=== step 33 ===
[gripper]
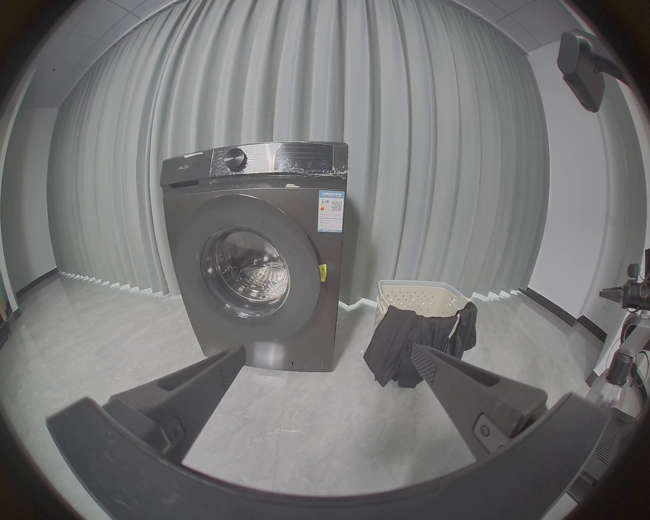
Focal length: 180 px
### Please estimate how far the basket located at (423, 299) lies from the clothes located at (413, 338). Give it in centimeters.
33.9 cm

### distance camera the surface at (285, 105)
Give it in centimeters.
77.5 cm

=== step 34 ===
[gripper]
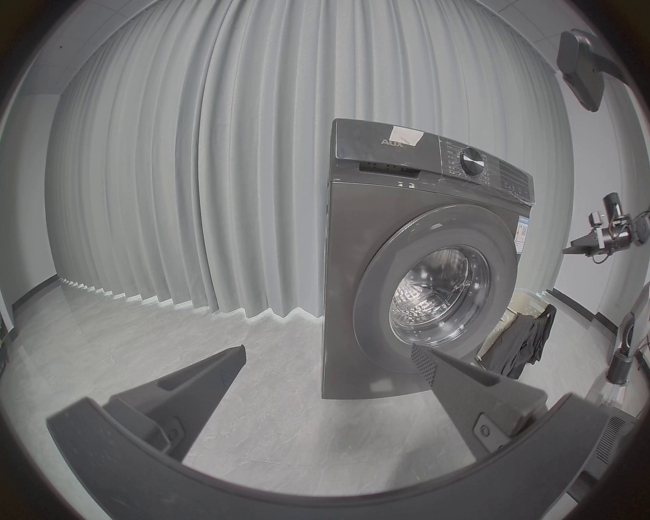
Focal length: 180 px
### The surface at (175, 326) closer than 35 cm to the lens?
No

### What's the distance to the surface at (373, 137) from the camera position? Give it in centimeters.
27.9 cm

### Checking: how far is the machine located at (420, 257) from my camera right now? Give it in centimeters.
34.4 cm

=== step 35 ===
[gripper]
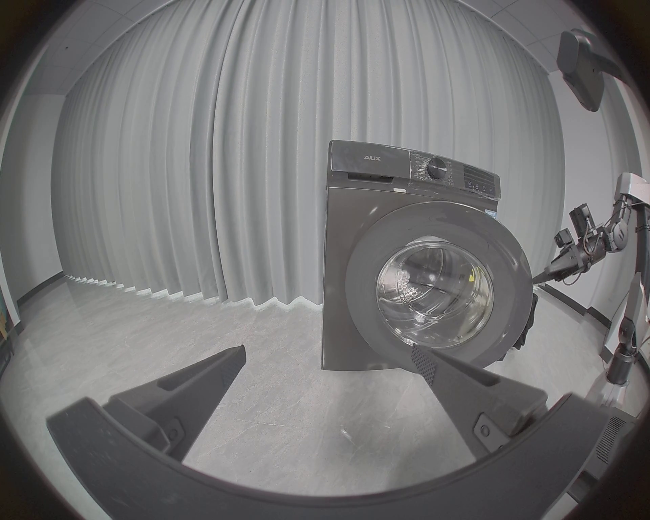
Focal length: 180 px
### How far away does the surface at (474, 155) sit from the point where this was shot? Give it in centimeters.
84.1 cm

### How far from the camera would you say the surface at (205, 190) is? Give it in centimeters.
84.2 cm

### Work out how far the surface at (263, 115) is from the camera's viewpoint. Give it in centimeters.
78.8 cm

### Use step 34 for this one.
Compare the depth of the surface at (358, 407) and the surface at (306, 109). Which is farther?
The surface at (306, 109)

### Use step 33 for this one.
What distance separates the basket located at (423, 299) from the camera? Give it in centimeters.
80.2 cm

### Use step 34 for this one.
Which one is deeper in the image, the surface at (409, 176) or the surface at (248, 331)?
The surface at (248, 331)

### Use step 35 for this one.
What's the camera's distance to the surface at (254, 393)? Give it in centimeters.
55.9 cm

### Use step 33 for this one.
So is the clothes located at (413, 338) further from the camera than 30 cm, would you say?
Yes

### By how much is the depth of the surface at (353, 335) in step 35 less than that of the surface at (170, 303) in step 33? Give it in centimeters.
43.4 cm

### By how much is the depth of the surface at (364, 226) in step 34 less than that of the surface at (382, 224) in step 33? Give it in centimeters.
71.5 cm

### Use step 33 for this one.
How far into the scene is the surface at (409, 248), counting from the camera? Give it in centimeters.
109.6 cm

